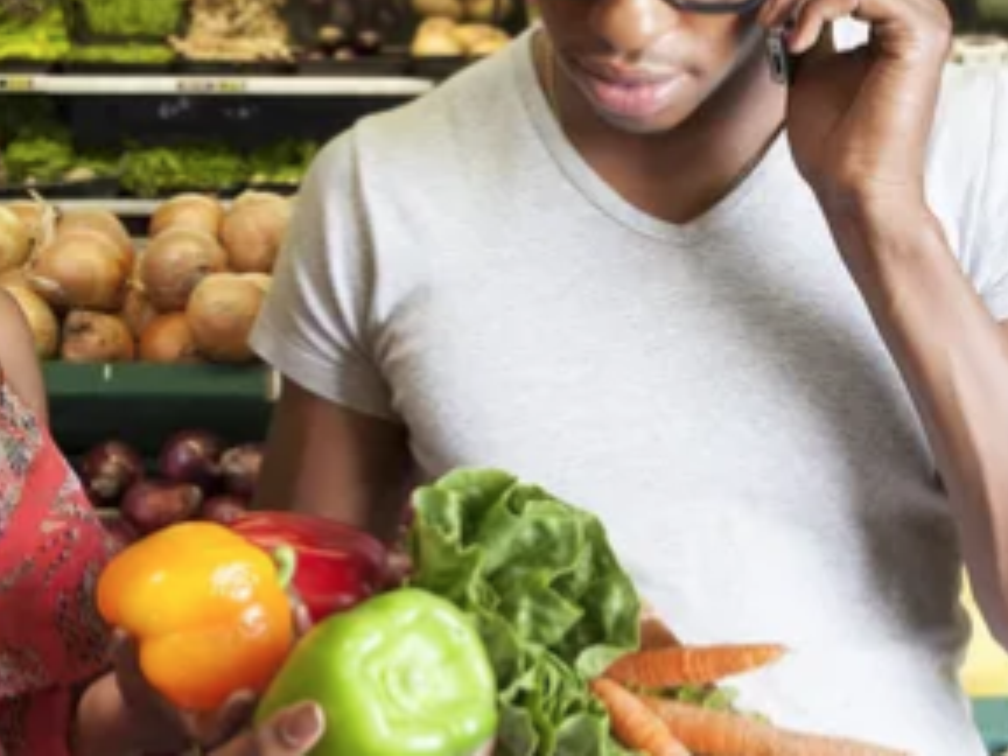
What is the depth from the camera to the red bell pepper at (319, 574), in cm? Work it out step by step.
Edge pixels: (255, 510), (340, 611)
Physical span across the line of sight ≈ 10.2 cm
Apparent span = √((340 - 255)² + (611 - 510)²) = 132 px
Focal length ≈ 1900 px
Depth = focal length · physical span / apparent span = 1900 · 10.2 / 132 = 146.8 cm
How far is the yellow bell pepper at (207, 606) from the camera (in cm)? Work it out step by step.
Edge pixels: (96, 607), (295, 607)
Physical span across the line of sight ≈ 13.6 cm
Apparent span = 295 - 96 = 199 px
Depth = focal length · physical span / apparent span = 1900 · 13.6 / 199 = 129.8 cm
